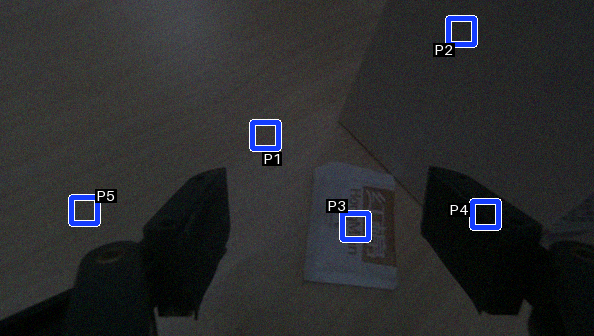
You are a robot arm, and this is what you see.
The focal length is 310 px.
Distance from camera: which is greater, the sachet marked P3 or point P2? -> The sachet marked P3.
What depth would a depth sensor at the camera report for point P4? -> Around 7.1 centimetres.
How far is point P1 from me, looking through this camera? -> Around 19.0 centimetres.
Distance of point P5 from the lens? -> Around 15.2 centimetres.
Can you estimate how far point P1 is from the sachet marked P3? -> Around 7.7 centimetres.
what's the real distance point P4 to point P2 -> Around 8.0 centimetres.
